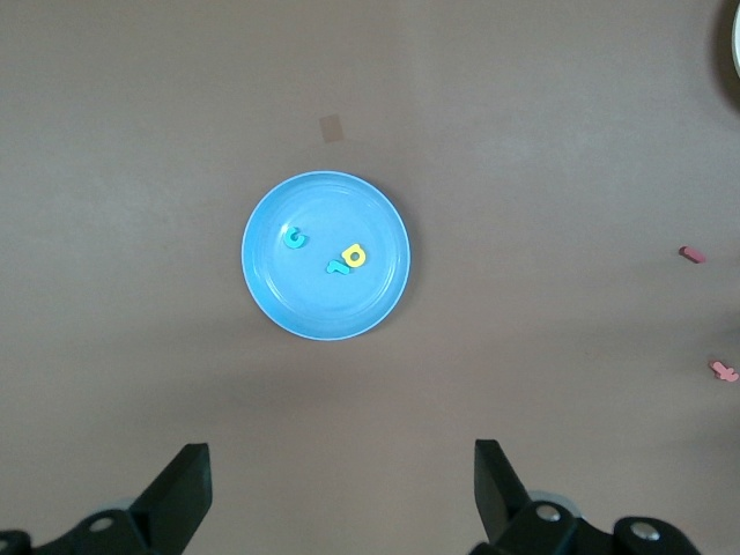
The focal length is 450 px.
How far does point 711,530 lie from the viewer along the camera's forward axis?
0.569 m

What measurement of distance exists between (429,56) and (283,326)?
1.166 feet

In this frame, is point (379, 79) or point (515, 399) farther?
point (515, 399)

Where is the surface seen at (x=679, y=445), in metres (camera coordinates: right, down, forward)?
(0.383, 0.204, 0.556)

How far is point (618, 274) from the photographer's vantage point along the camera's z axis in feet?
1.740

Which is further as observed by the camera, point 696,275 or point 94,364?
point 94,364

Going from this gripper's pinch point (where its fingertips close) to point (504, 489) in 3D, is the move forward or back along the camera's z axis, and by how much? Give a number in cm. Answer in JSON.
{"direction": "back", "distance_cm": 4.7}

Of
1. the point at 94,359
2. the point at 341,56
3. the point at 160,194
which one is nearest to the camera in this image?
the point at 341,56

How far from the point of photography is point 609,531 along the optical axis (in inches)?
22.66

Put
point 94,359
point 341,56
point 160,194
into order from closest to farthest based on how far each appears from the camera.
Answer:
point 341,56 < point 160,194 < point 94,359

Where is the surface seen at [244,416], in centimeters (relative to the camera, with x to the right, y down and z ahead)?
(-16.7, 17.4, 58.0)

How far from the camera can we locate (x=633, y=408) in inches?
21.74

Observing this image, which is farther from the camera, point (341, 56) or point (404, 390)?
point (404, 390)

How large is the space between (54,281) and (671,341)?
0.771 meters

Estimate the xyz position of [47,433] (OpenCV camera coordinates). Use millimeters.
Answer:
(-438, 203, 598)

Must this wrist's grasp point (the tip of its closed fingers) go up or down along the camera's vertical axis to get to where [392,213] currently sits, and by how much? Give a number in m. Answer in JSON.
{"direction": "up", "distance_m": 0.141}

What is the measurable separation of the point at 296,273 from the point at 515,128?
0.306m

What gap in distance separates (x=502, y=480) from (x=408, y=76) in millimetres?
485

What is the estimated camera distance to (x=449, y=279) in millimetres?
541

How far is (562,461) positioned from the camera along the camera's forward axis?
0.566 metres

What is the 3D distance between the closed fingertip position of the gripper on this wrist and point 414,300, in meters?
0.389

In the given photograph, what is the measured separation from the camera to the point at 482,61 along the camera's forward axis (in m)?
0.504

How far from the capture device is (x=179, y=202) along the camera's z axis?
54.4 cm

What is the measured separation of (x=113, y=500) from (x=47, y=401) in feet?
0.526

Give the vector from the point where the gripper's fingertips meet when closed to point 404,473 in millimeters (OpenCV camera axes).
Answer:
(50, 186, 415)

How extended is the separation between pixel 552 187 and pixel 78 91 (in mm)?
574

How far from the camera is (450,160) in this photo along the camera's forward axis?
1.710 feet
